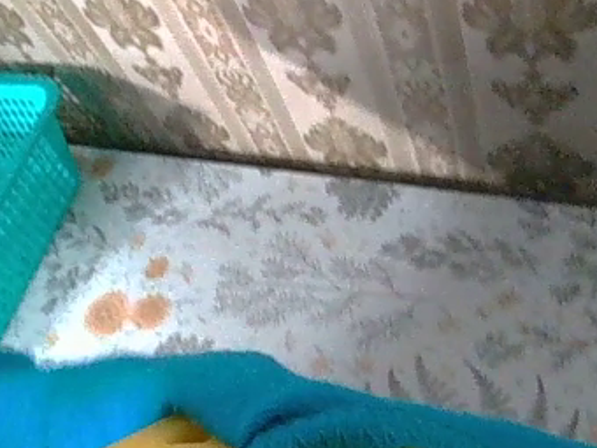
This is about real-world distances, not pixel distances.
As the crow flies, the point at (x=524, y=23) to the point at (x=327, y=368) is 25.2 cm.
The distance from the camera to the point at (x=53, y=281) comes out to 59.2 cm.
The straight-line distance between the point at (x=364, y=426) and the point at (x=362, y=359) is 40.3 cm.
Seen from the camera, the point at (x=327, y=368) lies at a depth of 47.7 cm.
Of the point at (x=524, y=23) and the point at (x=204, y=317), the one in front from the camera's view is the point at (x=524, y=23).
